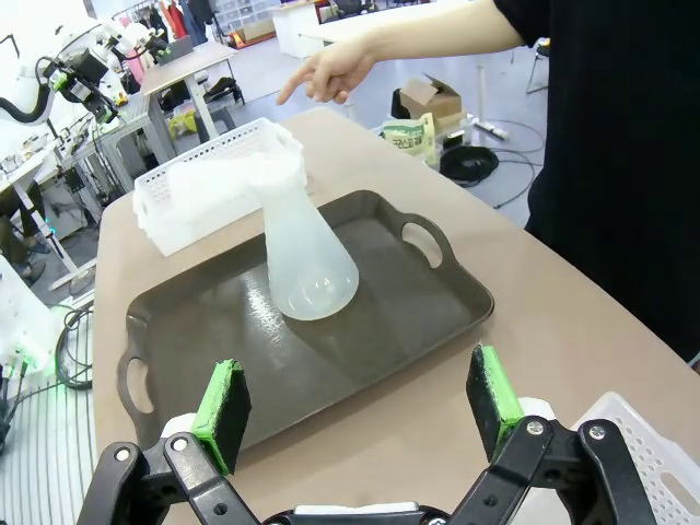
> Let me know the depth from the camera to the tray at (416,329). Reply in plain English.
From the lens, the tray at (416,329) is about 411 millimetres away.
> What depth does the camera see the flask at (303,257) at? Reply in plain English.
The flask at (303,257) sits 390 millimetres from the camera.
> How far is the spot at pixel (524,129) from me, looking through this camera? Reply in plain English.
The distance from the camera to the spot at pixel (524,129) is 2393 millimetres.
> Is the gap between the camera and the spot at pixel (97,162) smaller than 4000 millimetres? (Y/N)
Y.
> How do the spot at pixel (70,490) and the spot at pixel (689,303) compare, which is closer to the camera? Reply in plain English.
Of the spot at pixel (70,490) and the spot at pixel (689,303), the one in front from the camera's view is the spot at pixel (689,303).
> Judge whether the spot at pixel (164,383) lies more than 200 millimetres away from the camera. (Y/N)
Y.
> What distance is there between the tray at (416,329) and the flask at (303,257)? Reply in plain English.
The real-world distance between the tray at (416,329) and the flask at (303,257) is approximately 139 millimetres.
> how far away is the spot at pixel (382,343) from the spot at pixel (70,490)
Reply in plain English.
The distance of the spot at pixel (70,490) from the spot at pixel (382,343) is about 579 millimetres.
